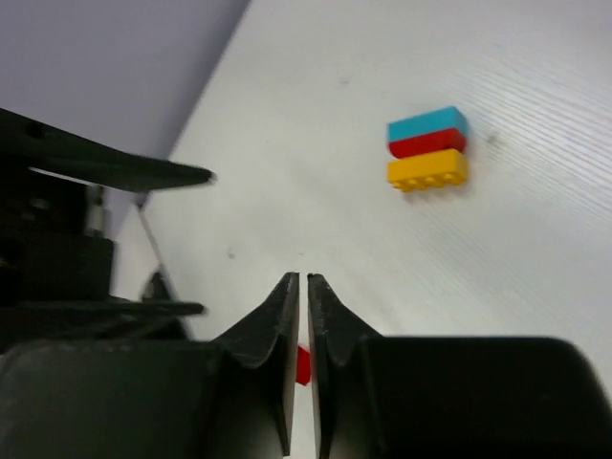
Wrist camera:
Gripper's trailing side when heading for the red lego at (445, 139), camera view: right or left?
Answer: left
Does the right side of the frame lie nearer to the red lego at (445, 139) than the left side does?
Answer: yes
